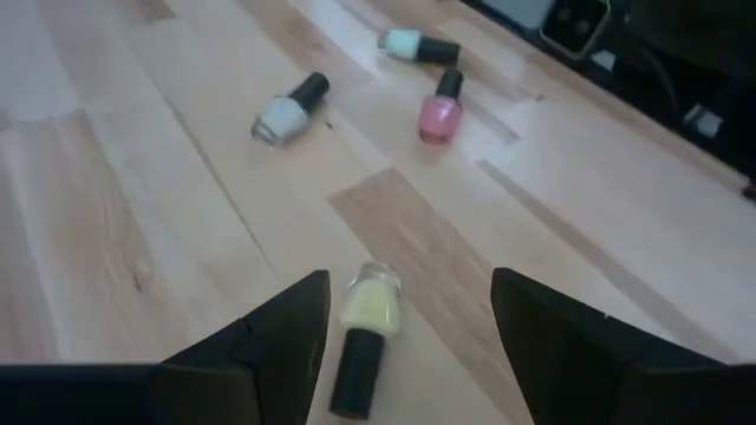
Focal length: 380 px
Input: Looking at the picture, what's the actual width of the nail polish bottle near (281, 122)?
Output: ~24 mm
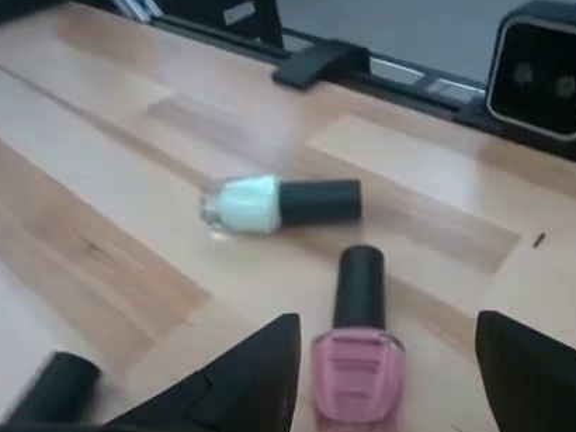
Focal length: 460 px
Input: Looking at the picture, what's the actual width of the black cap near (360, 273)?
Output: ~14 mm
